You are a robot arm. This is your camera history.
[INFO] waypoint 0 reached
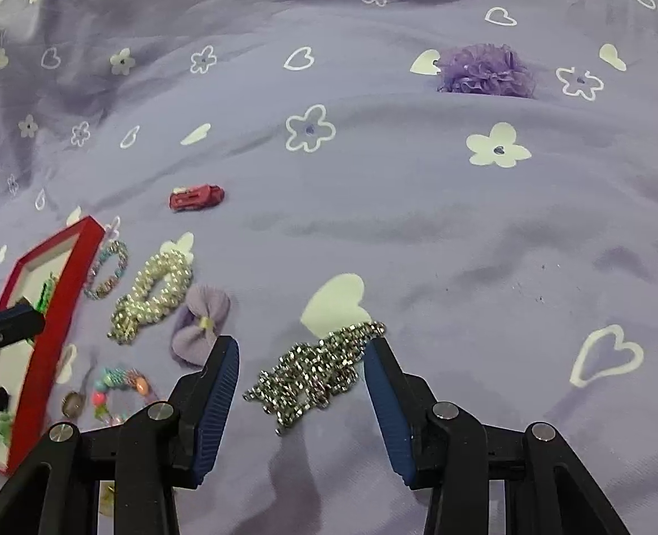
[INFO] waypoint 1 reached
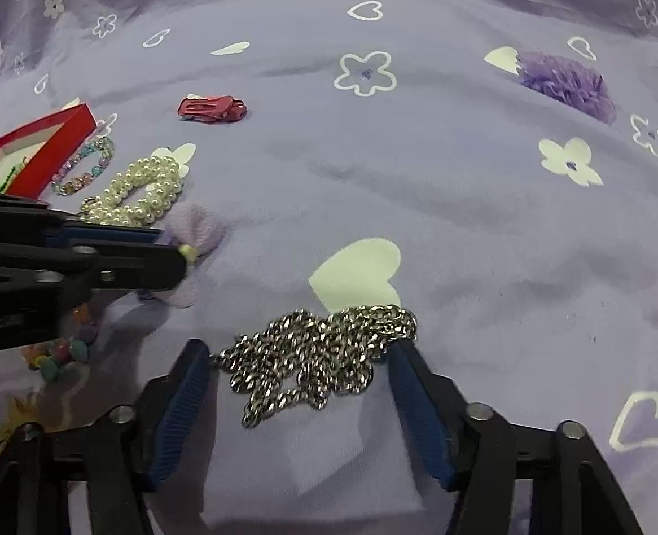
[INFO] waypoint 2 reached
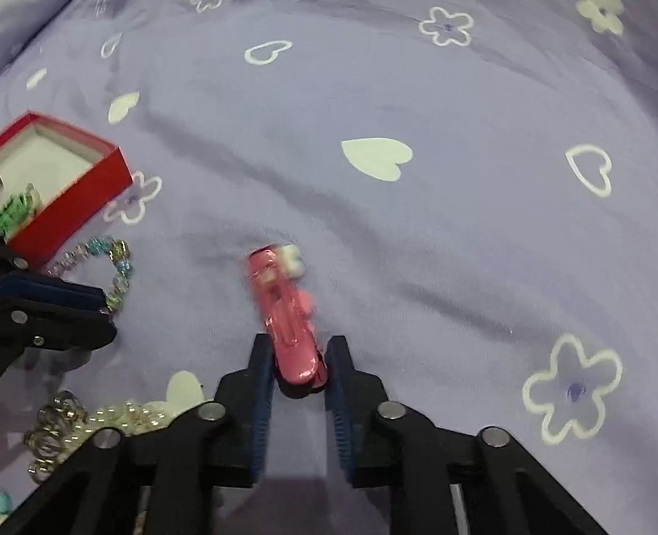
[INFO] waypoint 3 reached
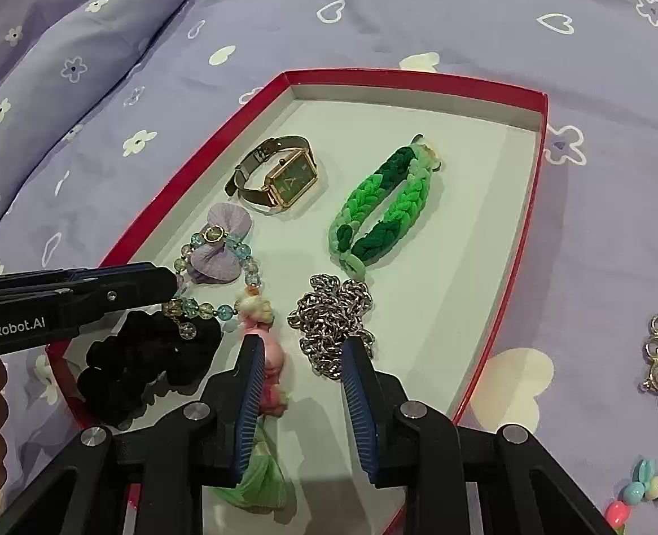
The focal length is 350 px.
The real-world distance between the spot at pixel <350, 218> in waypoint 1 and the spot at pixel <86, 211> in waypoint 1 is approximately 167 mm.
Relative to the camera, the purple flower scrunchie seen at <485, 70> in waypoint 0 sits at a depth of 209 mm.
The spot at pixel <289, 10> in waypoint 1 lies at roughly 290 mm from the camera.
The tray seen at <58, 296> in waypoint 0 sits 255 mm from the camera.
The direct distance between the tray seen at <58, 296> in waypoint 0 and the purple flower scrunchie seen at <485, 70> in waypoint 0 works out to 414 mm.
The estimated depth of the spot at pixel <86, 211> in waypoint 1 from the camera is 181 mm.
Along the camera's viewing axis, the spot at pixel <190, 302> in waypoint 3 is 163 mm out.
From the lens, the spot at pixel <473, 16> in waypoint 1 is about 259 mm away.
